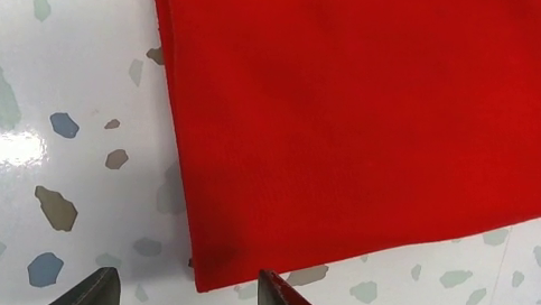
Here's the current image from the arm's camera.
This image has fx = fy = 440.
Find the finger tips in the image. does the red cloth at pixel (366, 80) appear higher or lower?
The red cloth at pixel (366, 80) is higher in the image.
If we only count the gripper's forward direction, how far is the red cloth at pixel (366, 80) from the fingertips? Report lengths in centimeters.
About 5.1 centimeters.
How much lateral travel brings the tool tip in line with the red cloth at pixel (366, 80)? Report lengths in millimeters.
Around 62 millimeters right.
